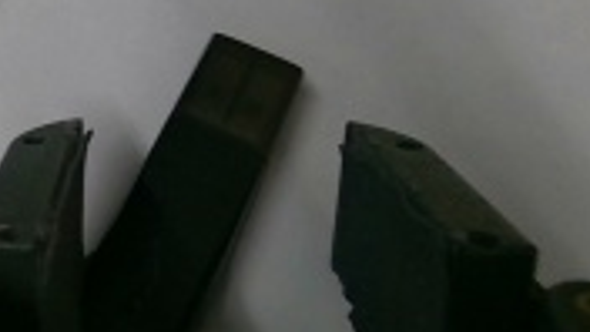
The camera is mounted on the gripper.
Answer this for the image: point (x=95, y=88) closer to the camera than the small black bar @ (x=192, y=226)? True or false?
false

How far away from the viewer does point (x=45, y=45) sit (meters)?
0.118

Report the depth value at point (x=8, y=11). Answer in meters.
0.119

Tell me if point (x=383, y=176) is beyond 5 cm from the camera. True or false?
true

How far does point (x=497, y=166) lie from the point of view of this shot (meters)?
0.123

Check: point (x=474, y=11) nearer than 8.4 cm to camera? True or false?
false

